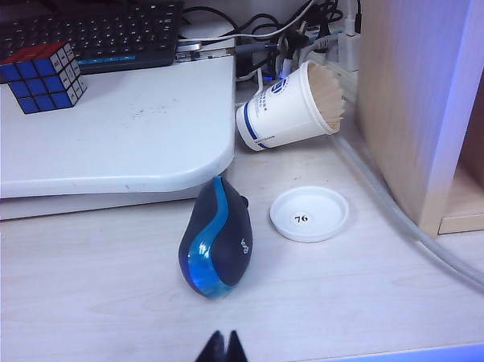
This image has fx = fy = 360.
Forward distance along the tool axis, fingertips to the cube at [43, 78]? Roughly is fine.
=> 13 in
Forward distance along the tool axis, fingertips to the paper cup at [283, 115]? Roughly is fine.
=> 11 in
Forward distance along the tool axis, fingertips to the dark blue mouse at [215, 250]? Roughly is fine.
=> 5 in
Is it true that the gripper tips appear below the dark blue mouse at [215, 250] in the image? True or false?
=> true
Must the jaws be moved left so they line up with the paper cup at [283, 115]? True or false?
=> false
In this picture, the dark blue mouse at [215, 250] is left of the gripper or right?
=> left
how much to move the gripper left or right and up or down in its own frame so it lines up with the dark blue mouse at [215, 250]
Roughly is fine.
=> left 1 in / down 3 in
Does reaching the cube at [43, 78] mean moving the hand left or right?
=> left
